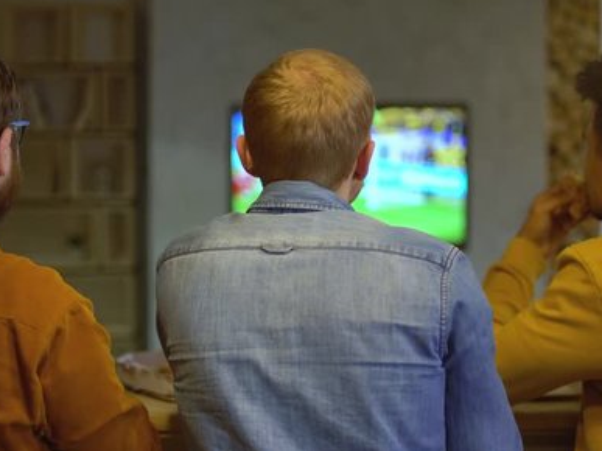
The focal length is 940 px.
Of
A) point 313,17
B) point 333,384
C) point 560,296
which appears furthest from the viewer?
point 313,17

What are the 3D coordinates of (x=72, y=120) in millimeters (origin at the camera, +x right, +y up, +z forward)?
(-1191, 547, 4942)

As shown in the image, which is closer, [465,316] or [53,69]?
[465,316]

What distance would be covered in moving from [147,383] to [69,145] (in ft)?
11.4

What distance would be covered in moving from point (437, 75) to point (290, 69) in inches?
145

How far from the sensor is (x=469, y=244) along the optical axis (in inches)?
181

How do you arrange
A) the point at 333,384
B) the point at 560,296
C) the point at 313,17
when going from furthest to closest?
the point at 313,17, the point at 560,296, the point at 333,384

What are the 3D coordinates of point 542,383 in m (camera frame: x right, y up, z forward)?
(0.32, -0.21, 1.24)

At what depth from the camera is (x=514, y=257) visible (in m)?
1.56

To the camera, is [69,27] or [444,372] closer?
[444,372]

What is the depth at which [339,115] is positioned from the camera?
102 centimetres

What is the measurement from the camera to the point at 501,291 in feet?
4.89

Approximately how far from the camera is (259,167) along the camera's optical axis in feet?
3.46

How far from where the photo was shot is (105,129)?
4846mm

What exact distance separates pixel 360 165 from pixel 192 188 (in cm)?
356

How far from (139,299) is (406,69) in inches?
71.5

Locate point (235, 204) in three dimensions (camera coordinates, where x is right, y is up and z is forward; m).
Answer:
(-0.32, 0.10, 4.62)

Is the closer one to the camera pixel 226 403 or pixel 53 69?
pixel 226 403

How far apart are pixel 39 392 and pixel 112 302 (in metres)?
3.98

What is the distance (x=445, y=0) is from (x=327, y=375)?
393 centimetres

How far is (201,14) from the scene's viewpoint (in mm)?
4572

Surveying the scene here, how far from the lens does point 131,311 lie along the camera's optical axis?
488 cm

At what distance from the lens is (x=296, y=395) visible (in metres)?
0.95
